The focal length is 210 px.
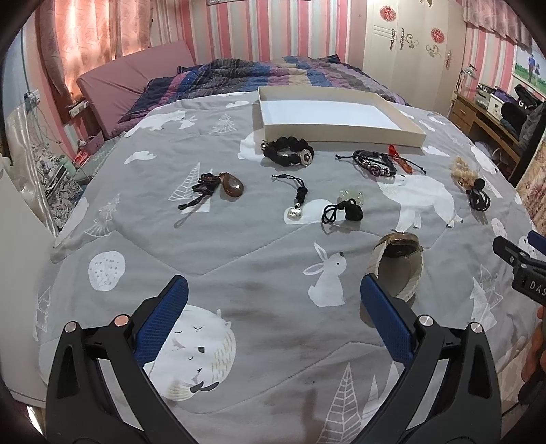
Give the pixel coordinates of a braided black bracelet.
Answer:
(374, 163)

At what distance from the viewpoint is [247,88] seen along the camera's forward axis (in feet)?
3.937

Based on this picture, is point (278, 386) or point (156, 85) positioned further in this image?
point (156, 85)

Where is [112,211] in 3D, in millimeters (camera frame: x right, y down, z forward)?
(-228, -8, 238)

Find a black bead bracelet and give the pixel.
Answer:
[288,151]

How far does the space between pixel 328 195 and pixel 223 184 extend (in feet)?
0.430

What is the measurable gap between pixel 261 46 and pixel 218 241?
3.059m

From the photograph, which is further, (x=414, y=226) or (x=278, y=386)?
(x=414, y=226)

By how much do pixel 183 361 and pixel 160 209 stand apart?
7.14 inches

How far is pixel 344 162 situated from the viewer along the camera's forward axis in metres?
0.296

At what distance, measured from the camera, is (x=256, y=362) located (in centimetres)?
13.7

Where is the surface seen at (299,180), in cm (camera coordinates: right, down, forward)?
(3.5, -4.9, 26.9)

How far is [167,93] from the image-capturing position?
1.306 metres

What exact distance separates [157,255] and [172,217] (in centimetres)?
5.2

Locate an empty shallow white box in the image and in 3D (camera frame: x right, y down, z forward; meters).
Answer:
(341, 134), at (0.115, -0.139, 0.321)

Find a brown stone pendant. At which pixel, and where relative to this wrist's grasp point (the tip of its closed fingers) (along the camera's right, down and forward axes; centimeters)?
(232, 184), offset (-5.0, -7.6, 12.4)

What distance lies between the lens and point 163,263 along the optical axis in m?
0.194

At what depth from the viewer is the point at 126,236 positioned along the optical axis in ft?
0.698

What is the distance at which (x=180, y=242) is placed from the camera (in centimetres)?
21.0

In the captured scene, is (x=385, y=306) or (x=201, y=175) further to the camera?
(x=201, y=175)

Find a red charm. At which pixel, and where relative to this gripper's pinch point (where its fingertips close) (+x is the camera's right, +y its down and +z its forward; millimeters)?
(398, 160), offset (213, -133, 175)

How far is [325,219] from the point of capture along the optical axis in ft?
0.751

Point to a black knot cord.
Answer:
[346, 211]
